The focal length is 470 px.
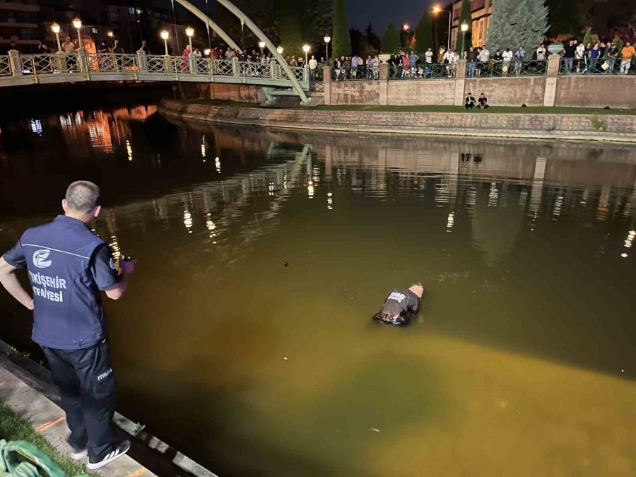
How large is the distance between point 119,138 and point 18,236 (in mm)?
17553

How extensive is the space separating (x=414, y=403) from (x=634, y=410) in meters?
2.28

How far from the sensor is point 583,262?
28.3 feet

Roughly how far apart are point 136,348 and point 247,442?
236 centimetres

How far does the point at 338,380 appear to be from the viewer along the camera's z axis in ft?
17.9

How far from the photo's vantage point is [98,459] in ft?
10.7

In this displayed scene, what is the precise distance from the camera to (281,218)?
11453mm

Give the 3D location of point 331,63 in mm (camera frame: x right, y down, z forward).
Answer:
(962, -12188, 32625)

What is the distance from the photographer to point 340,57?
1362 inches

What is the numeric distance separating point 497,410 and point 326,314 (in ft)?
9.01

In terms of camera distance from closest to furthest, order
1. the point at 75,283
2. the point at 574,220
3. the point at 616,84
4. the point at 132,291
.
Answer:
1. the point at 75,283
2. the point at 132,291
3. the point at 574,220
4. the point at 616,84

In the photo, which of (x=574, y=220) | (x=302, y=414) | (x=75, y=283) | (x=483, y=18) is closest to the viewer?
(x=75, y=283)

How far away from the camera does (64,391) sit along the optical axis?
325cm

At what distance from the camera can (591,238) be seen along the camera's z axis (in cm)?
977

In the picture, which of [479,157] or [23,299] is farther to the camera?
[479,157]

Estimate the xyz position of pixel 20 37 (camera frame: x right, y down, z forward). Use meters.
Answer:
(-37.33, -25.16, 58.56)

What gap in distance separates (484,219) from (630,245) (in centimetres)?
293

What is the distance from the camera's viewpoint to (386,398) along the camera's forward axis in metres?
5.11

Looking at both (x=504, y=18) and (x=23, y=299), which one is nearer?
(x=23, y=299)

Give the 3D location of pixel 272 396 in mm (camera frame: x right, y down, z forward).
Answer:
(-505, 1747, 5180)

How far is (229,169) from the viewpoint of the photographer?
1742 centimetres

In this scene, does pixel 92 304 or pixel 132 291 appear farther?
pixel 132 291

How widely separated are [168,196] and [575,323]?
10879mm
